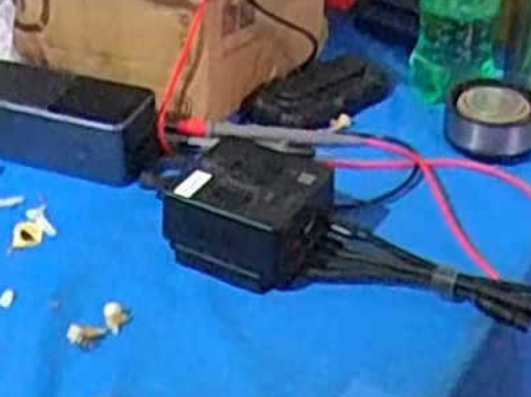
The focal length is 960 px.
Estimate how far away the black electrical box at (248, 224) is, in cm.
56.4
